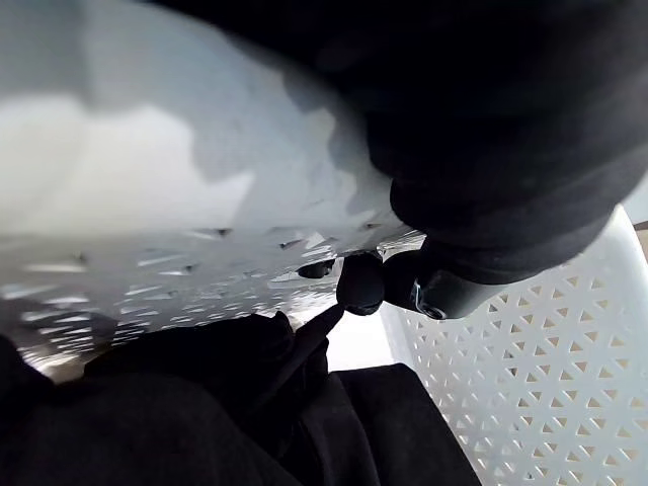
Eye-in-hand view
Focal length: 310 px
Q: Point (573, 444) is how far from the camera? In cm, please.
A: It's roughly 15.7 centimetres from the lens.
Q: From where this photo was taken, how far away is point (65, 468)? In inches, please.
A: I'd say 2.4 inches.
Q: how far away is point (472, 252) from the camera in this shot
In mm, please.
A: Roughly 82 millimetres.
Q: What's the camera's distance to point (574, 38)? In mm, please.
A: Close to 42 millimetres.
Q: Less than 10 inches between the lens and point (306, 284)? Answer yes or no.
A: yes
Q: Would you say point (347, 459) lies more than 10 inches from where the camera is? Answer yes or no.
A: no
